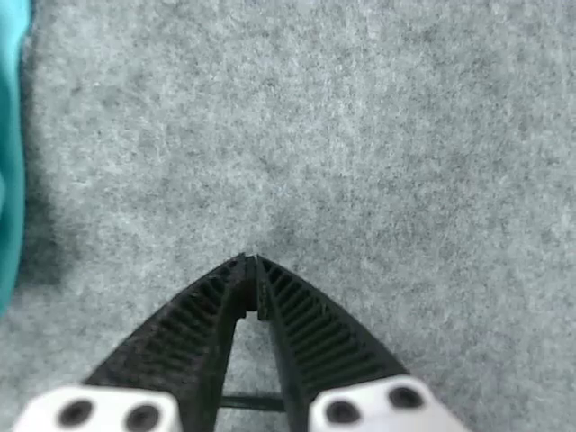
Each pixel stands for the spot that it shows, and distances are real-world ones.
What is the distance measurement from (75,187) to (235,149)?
57 millimetres

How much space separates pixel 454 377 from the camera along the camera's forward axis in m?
0.152

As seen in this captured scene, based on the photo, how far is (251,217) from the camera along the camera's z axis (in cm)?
14.8

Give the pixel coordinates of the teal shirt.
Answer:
(10,135)

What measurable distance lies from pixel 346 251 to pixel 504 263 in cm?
6.1

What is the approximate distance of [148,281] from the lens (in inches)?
5.64

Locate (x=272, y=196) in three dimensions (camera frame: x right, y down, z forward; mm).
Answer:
(-4, -5, 149)

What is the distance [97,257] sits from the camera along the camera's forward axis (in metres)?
0.142

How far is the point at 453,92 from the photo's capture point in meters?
0.154

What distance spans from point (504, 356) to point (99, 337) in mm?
146

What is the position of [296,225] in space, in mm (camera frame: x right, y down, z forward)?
(5, 6, 149)

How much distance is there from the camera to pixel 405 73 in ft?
0.503

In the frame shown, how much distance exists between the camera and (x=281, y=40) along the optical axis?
15.1 cm

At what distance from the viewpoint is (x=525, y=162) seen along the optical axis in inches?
6.04

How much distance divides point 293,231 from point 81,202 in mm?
75
